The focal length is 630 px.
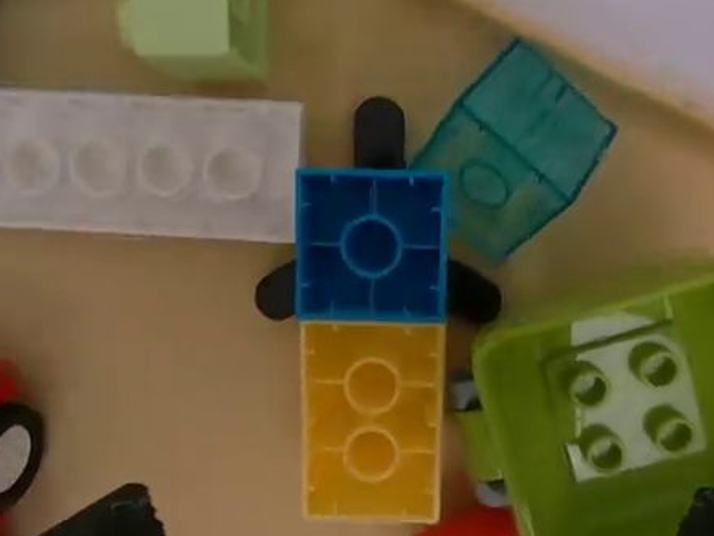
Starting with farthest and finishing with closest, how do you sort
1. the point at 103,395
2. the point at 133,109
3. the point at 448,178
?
1. the point at 103,395
2. the point at 133,109
3. the point at 448,178

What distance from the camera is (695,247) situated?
15.0 centimetres

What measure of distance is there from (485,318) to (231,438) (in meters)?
0.075

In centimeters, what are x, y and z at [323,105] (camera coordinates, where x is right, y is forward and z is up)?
(-0.8, 15.9, 4.0)

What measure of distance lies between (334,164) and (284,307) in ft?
0.124

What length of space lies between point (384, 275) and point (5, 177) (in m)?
0.095

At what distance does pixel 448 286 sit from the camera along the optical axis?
0.151m

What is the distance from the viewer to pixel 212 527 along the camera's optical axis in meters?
0.173

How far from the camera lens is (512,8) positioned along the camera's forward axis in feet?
0.497

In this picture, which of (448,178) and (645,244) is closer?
(448,178)

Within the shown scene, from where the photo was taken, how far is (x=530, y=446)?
13.8 cm

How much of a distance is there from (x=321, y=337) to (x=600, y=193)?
0.254ft

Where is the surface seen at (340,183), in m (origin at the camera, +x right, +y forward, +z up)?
(-0.003, 0.134, 0.018)

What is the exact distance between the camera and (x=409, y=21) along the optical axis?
0.154 m

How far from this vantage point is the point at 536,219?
0.436 feet

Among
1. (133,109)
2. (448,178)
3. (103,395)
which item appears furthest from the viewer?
(103,395)

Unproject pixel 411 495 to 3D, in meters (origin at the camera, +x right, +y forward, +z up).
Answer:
(0.013, 0.145, -0.054)

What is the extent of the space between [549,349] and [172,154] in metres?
0.098

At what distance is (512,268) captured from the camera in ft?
0.514

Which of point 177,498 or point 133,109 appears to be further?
point 177,498

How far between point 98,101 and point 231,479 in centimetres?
10.1

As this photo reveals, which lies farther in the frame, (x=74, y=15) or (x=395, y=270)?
(x=74, y=15)

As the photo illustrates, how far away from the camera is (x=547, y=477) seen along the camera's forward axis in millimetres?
140
